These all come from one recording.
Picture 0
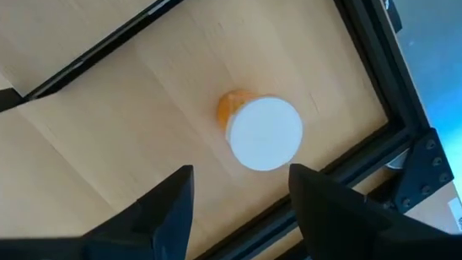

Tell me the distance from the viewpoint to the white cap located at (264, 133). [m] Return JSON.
{"estimate_m": 0.160}
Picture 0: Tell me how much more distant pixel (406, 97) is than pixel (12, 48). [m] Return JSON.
{"estimate_m": 0.090}
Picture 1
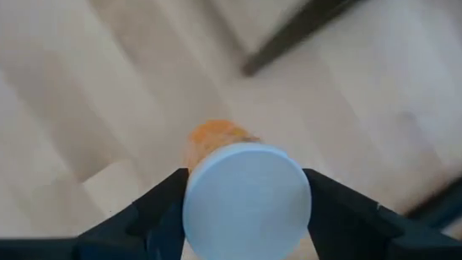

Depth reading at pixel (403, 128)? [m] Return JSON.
{"estimate_m": 0.260}
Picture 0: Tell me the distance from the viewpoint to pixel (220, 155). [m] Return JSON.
{"estimate_m": 0.234}
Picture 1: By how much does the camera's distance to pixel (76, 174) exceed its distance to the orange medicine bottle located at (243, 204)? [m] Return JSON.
{"estimate_m": 0.143}
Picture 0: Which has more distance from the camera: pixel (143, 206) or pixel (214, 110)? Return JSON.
{"estimate": "pixel (214, 110)"}
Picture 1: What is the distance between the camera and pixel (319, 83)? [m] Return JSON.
{"estimate_m": 0.248}
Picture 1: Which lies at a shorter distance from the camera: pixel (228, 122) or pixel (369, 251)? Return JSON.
{"estimate": "pixel (369, 251)"}
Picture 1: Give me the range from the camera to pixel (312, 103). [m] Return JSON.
{"estimate_m": 0.249}
